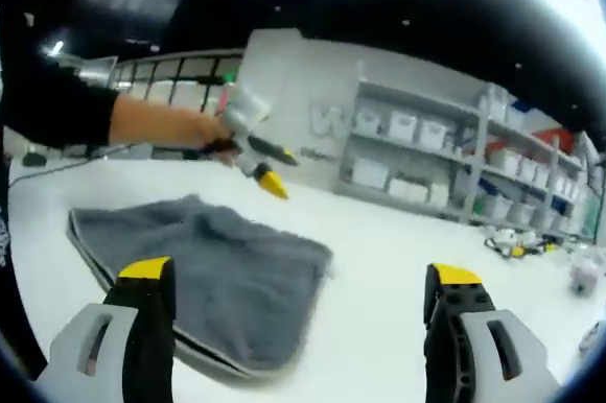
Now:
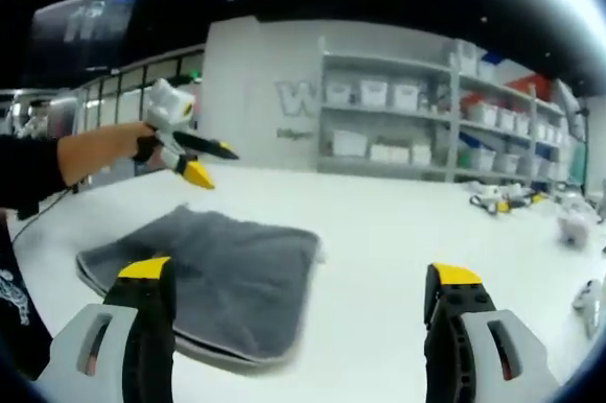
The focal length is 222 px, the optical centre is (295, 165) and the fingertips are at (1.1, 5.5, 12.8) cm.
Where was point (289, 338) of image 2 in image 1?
[289, 351]
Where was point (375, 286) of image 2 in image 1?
[386, 309]
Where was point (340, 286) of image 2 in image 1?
[349, 304]
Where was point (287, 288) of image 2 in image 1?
[292, 296]
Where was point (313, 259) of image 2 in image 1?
[323, 272]
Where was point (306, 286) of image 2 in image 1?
[313, 298]
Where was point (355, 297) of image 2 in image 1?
[364, 317]
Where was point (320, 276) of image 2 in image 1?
[328, 290]
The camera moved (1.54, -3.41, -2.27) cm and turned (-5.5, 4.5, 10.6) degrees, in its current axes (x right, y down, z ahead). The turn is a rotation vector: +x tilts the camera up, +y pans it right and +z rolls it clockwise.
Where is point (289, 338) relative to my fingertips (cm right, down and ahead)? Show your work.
Same point in image 1: (289, 351)
Lens distortion: too large to triangulate
Depth ≈ 18.7 cm
Right of the camera ≈ -0.6 cm
Down from the camera ≈ 18.8 cm
Offset = (right, down, depth) - fingertips = (-0.6, 18.8, 18.7) - (1.1, 5.5, 12.8) = (-1.7, 13.3, 5.9) cm
Between the fingers? no
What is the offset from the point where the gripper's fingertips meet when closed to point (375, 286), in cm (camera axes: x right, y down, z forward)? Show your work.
Same point in image 1: (386, 309)
Lens distortion: too large to triangulate
Depth ≈ 28.5 cm
Right of the camera ≈ 12.2 cm
Down from the camera ≈ 18.4 cm
Offset = (right, down, depth) - fingertips = (12.2, 18.4, 28.5) - (1.1, 5.5, 12.8) = (11.1, 12.9, 15.7) cm
Between the fingers? no
